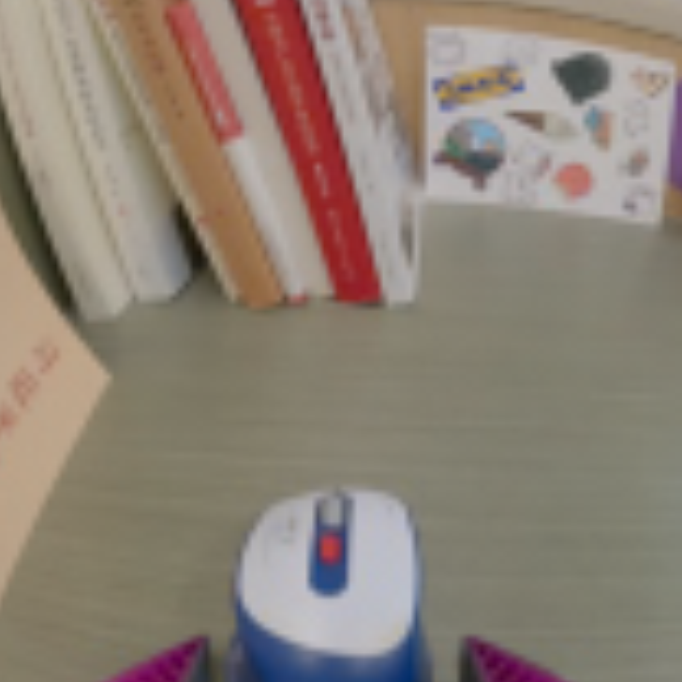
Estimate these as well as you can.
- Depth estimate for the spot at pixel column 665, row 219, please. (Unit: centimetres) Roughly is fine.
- 33 centimetres
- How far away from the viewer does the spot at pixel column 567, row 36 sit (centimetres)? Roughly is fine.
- 30 centimetres
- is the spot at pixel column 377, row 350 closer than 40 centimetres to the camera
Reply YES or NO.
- YES
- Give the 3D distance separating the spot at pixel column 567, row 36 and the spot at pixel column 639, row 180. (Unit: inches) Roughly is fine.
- 4 inches
